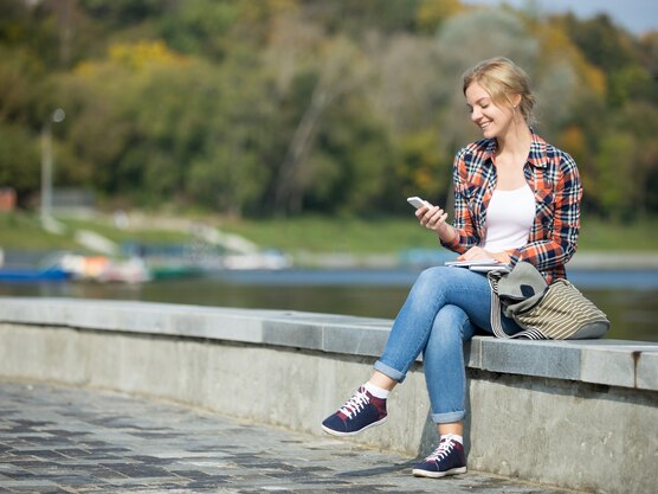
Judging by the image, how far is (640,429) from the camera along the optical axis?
10386 millimetres

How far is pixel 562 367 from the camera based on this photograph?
11.0 meters

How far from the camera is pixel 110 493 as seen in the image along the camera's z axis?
34.0ft

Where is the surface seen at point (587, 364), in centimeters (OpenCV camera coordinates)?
(94, 43, 1076)

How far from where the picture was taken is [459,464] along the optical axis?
11.4 metres

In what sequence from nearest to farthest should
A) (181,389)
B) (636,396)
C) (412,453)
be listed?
(636,396)
(412,453)
(181,389)

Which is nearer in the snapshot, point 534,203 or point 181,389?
point 534,203

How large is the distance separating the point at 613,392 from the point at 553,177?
1522 millimetres

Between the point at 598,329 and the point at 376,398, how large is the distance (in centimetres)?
97

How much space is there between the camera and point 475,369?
39.6ft

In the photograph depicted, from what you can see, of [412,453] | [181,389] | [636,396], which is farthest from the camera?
[181,389]

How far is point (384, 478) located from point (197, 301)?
1990 inches

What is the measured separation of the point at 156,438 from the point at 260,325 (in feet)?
4.93

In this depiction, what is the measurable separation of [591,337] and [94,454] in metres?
2.21

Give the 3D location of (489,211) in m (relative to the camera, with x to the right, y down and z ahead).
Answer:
(0.66, -0.15, 12.08)

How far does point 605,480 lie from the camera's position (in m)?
10.7

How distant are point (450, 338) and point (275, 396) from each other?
145 inches

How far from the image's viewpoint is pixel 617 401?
34.9 ft

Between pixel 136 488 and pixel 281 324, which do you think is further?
pixel 281 324

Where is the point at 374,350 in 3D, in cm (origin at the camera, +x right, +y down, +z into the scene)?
(20, 46, 1311)

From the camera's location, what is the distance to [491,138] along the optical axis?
1225 centimetres

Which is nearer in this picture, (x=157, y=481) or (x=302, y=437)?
(x=157, y=481)

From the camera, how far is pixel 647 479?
10269mm
